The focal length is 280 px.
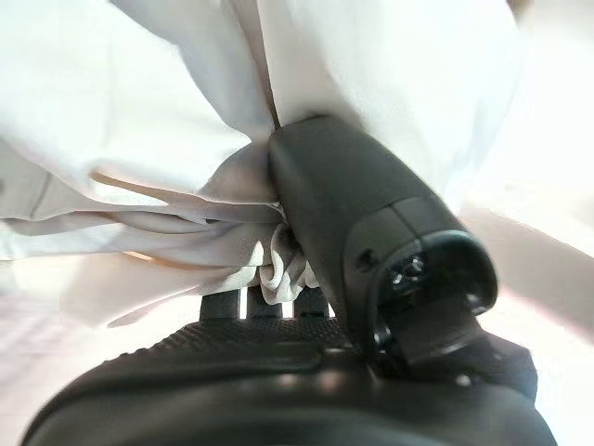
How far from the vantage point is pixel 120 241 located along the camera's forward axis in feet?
0.329

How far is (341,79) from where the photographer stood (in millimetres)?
79

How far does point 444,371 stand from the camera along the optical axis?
4.6cm

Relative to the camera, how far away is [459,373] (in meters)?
0.047

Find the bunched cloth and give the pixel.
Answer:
[186, 140]
